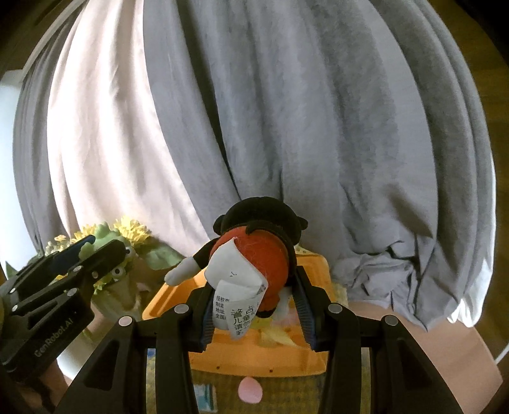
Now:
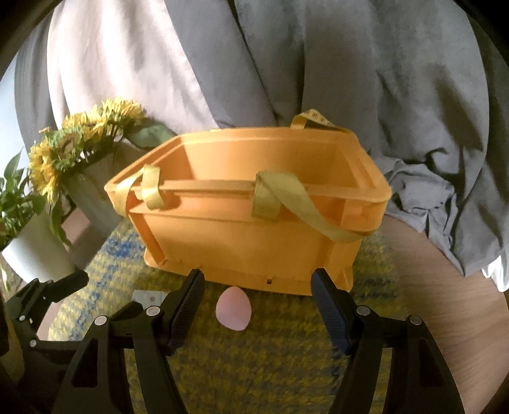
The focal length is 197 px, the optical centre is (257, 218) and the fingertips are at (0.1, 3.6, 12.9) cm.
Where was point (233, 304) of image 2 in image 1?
[249, 387]
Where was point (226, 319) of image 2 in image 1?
[245, 397]
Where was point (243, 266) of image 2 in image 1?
[252, 362]
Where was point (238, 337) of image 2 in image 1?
[255, 406]
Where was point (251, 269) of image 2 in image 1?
[257, 363]
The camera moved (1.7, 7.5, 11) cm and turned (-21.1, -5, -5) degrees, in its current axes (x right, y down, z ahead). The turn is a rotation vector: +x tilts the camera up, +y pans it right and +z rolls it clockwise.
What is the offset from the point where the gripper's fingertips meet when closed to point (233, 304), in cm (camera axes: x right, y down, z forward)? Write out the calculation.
In image 1: (249, 387)
Lens distortion: too large to triangulate
Estimated depth ≈ 18.2 cm
Right of the camera ≈ -2.4 cm
Down from the camera ≈ 8.5 cm
From the fingertips = (right, down, depth) - fingertips = (-2.4, 8.5, 18.2) - (0.1, 3.6, 12.9) = (-2.5, 4.9, 5.3) cm
Would the fingertips close on that exact spot? no
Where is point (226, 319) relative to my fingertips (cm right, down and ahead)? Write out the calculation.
In image 1: (245, 397)
Lens distortion: too large to triangulate
Estimated depth ≈ 17.9 cm
Right of the camera ≈ -3.2 cm
Down from the camera ≈ 10.2 cm
From the fingertips = (right, down, depth) - fingertips = (-3.2, 10.2, 17.9) - (0.1, 3.6, 12.9) = (-3.3, 6.6, 5.0) cm
Would the fingertips close on that exact spot? no
